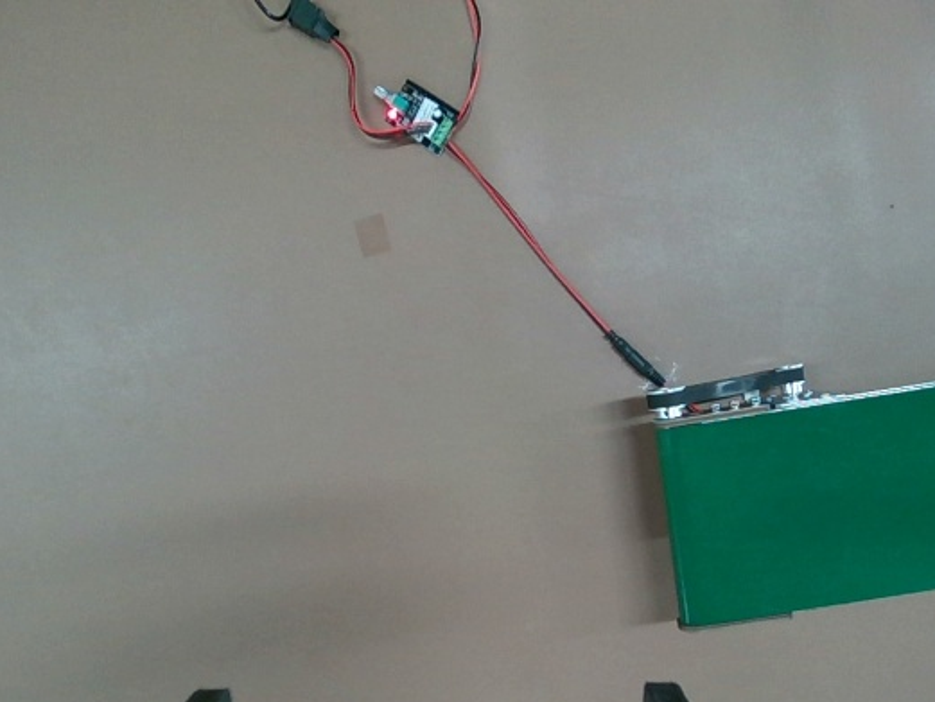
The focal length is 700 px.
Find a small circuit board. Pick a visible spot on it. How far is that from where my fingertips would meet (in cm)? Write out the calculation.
Where the fingertips would meet: at (443, 701), depth ≈ 16.4 cm
Small circuit board: at (415, 106), depth ≈ 52.2 cm
Ahead = object depth − fingertip depth = 52.2 − 16.4 = 35.8 cm
Right of the fingertips ≈ -4.3 cm
Down from the fingertips ≈ -31.2 cm
Straight-line distance = √(ahead² + right² + down²) = √(35.8² + (-4.3)² + (-31.2)²) = 47.7 cm
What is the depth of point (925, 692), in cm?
58.3
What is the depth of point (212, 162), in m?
0.54
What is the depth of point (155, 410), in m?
0.57
